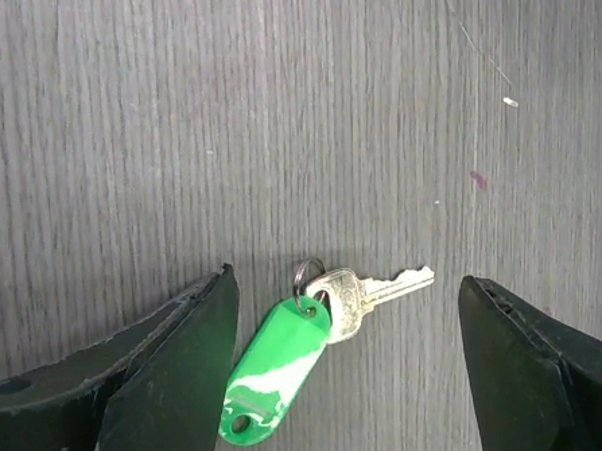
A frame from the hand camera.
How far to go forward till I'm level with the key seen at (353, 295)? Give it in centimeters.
Looks like 1.2 cm.
